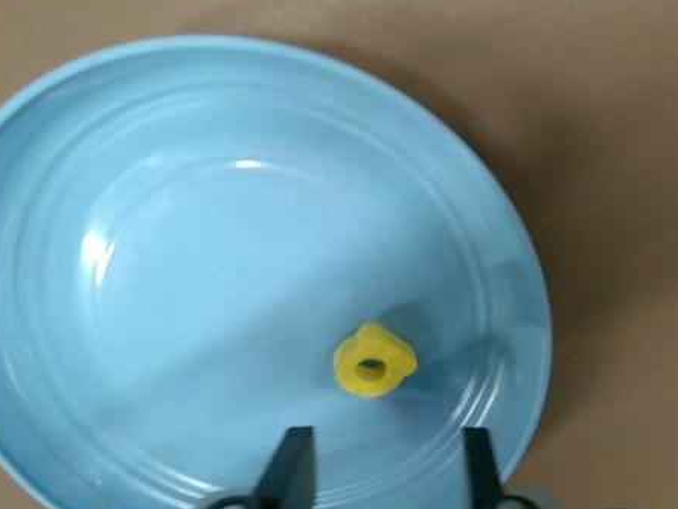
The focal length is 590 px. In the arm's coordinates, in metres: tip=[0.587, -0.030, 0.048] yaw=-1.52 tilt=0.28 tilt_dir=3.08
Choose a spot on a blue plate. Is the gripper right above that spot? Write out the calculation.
Blue plate: at (37, 322)
Where the gripper would land: (395, 385)
Gap right in the image ~ -0.122 m
Gap up in the image ~ 0.021 m
Image right, in the arm's axes = (cos(yaw), sin(yaw)) = (cos(-1.52), sin(-1.52)) = (0.051, -0.999)
Image up, in the arm's axes = (-sin(yaw), cos(yaw)) = (0.999, 0.051)
Move = gap right * image right + gap up * image up = -0.122 * (0.051, -0.999) + 0.021 * (0.999, 0.051) = (0.015, 0.123) m
Target = tip + move = (0.587, -0.030) + (0.015, 0.123) = (0.602, 0.093) m
Length of the move = sqrt(0.015**2 + 0.123**2) = 0.124 m
Lined up (within 0.02 m)? 0.124 >= 0.02, so no
